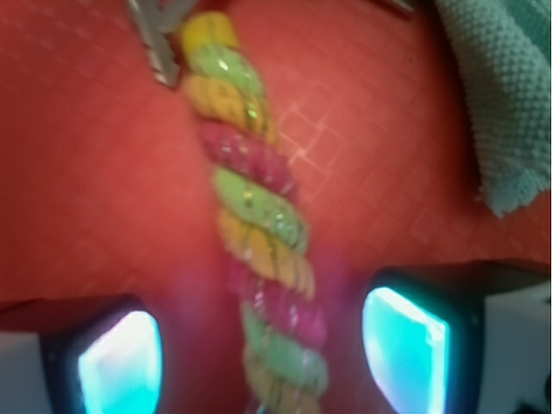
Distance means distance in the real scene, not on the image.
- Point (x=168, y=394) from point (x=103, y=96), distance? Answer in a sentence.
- My estimate is 78 mm.
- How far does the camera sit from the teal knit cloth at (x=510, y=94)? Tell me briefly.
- Approximately 53 mm.
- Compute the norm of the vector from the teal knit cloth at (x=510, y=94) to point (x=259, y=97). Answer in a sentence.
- That's roughly 52 mm.
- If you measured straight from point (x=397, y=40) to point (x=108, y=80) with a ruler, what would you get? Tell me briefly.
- Around 76 mm, point to point.
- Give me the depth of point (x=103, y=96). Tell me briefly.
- Approximately 71 mm.
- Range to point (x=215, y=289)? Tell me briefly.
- 69 mm.
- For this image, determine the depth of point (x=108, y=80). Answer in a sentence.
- It's about 71 mm away.
